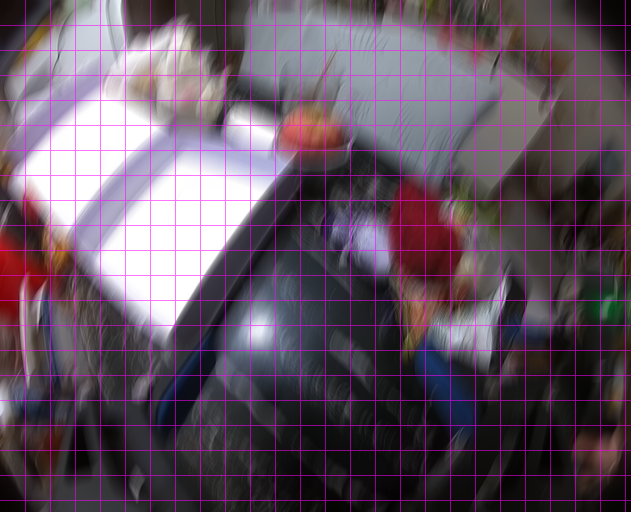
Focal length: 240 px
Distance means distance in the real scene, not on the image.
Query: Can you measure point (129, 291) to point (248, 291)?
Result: 14.9cm
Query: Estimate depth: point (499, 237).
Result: 125.3cm
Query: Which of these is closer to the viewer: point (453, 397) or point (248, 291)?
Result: point (453, 397)
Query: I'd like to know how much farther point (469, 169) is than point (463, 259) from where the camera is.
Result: 108.8cm
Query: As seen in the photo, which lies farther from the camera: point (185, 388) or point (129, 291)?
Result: point (129, 291)
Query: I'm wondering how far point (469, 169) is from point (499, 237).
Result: 49.7cm
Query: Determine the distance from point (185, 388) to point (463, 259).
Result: 25.2cm
